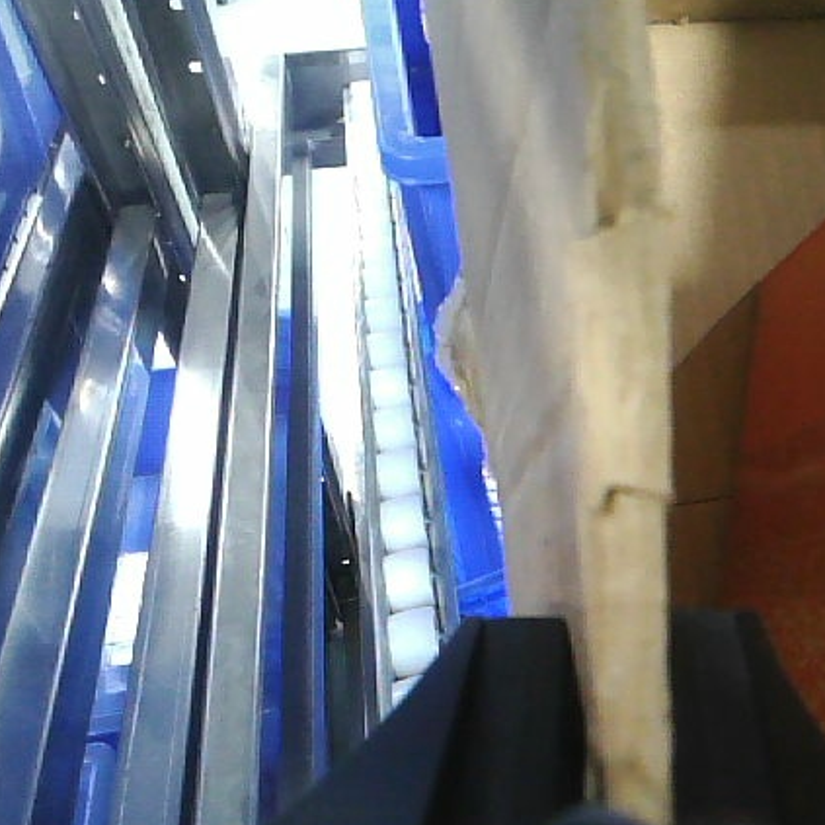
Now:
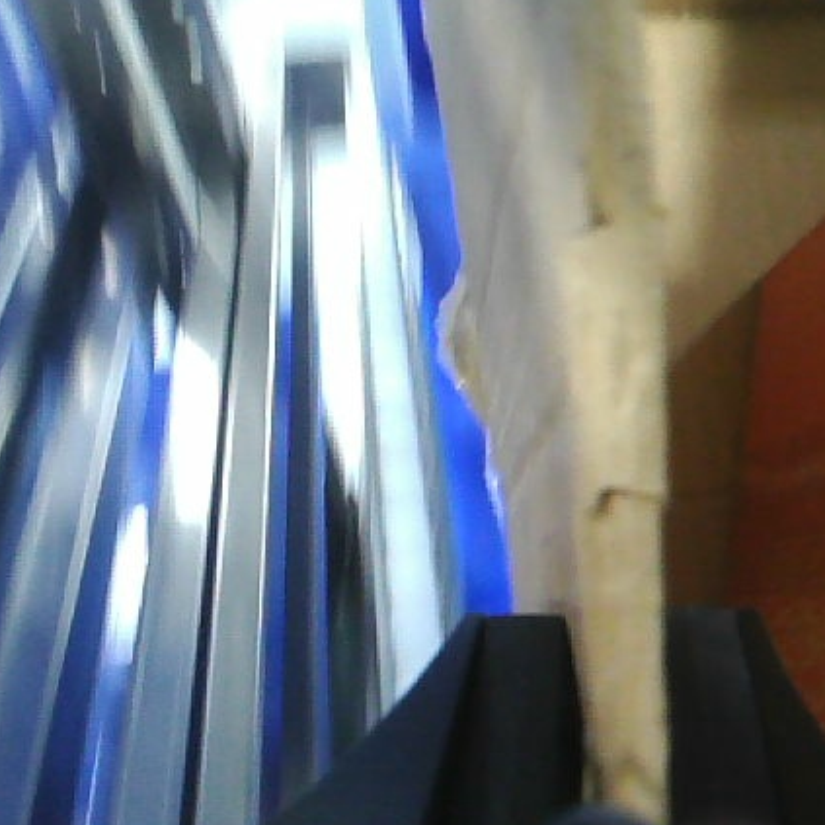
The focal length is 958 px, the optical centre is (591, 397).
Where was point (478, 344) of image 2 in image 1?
[485, 345]
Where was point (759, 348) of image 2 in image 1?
[760, 351]
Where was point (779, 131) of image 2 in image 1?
[778, 136]
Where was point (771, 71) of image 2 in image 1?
[770, 77]
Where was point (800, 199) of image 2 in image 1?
[800, 204]
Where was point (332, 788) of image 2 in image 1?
on the gripper
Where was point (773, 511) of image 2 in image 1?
[774, 513]
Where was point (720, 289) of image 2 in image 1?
[721, 293]
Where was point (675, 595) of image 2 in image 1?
[677, 597]
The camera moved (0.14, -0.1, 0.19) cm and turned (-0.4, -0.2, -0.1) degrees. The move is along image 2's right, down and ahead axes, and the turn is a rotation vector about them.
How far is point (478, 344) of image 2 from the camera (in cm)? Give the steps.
Same point in image 1: (485, 345)
Lens distortion: small
With the camera's turn undone = (485, 345) rotated by (0.4, 0.2, 0.1) degrees = (488, 338)
Shift in x = 488 − 478 = 10 px
Pixels from centre = 488 − 591 = -103 px
Depth = (focal length × move right − pixels from centre × move ahead) / shift = (958 × 0.14 − (-103) × 0.19) / 10 = (134.12 − (-19.57)) / 10 = 153.69 / 10 = 15.4 cm
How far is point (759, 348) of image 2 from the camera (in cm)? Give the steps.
Same point in image 1: (760, 351)
Lens distortion: small
With the camera's turn undone = (760, 351) rotated by (0.4, 0.2, 0.1) degrees = (764, 345)
Shift in x = 764 − 759 = 5 px, too small to triangulate
Depth by eye ≈ 27.6 cm
